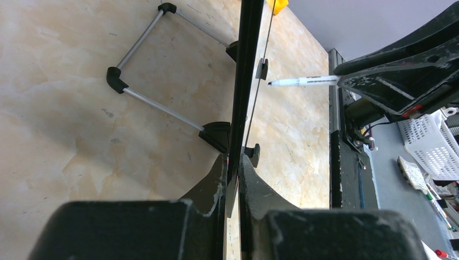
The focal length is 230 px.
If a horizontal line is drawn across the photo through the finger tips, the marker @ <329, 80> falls above it.
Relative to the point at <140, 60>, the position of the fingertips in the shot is lower.
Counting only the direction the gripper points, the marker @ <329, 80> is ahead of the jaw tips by 12.1 centimetres.
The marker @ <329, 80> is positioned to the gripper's right.
